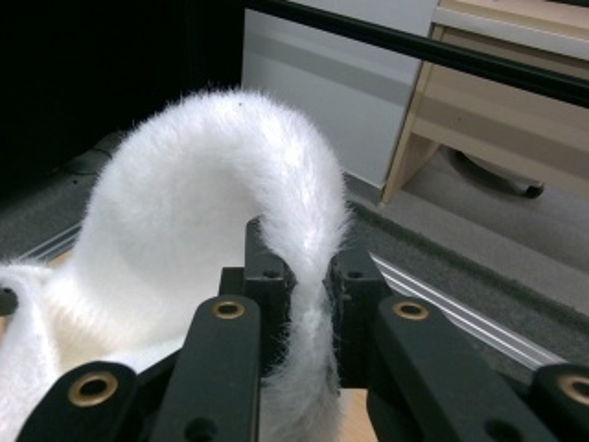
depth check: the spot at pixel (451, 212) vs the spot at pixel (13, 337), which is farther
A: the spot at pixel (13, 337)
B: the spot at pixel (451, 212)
B
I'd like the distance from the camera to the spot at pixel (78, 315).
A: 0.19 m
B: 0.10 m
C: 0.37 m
A
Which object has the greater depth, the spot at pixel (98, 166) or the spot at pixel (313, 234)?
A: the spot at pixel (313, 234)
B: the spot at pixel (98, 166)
B
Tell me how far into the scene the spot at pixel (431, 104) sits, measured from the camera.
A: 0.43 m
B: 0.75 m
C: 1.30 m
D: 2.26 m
C
